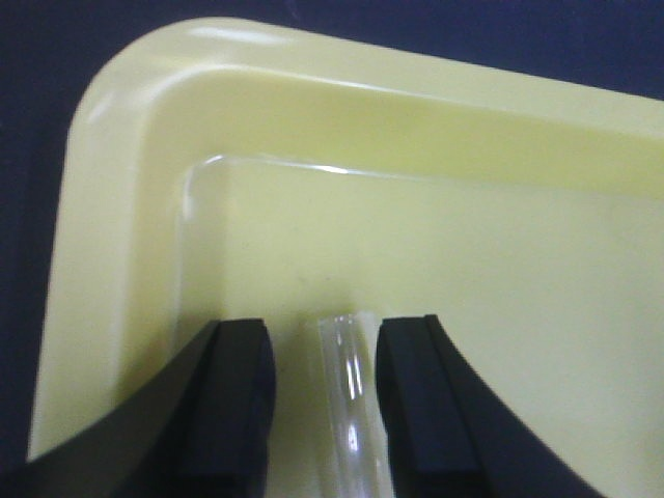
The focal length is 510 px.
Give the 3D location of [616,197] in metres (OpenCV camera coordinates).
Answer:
(0.110, -0.011, 0.193)

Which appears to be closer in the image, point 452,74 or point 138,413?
point 138,413

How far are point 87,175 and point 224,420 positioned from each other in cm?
6.0

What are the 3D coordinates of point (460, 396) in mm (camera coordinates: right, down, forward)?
(24, 29, 89)

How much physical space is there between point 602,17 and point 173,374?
231 mm

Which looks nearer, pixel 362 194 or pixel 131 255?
pixel 131 255

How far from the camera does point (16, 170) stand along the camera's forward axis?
0.133 m

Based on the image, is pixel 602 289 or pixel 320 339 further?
pixel 602 289

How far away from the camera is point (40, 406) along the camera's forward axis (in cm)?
9.4

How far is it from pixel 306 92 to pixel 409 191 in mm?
52

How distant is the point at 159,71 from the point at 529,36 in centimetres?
15.4

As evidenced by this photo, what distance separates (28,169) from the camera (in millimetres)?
134

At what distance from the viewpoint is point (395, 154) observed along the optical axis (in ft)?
0.521

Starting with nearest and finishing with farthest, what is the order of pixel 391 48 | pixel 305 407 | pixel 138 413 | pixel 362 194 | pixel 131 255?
pixel 138 413 < pixel 131 255 < pixel 305 407 < pixel 362 194 < pixel 391 48

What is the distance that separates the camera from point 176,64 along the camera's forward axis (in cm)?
12.0

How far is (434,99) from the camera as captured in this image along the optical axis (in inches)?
5.56

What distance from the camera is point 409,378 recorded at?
98mm

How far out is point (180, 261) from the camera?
0.137 metres

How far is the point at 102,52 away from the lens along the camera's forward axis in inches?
5.85

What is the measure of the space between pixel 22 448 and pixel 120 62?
0.091 m

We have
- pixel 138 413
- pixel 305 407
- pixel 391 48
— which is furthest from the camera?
pixel 391 48

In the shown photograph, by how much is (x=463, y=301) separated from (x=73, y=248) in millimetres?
115

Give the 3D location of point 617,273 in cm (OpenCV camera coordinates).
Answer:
(10.8, 1.7, 18.8)
